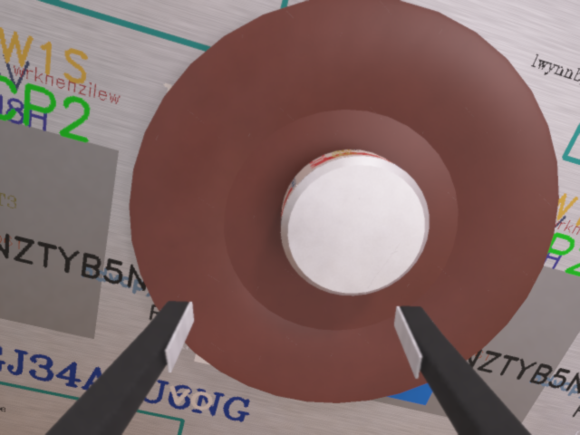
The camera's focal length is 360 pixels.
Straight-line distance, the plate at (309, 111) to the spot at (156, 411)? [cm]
~26.4 cm.
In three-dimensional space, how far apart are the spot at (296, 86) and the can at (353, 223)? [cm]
~8.4 cm.
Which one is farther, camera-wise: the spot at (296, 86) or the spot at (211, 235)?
The spot at (211, 235).
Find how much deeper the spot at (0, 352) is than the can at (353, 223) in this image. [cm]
~7.2 cm.
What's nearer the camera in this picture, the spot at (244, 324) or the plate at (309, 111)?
The plate at (309, 111).
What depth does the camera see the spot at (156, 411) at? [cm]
~28.9 cm.
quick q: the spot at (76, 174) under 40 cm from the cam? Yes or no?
Yes.
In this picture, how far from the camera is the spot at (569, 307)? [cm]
~26.1 cm.
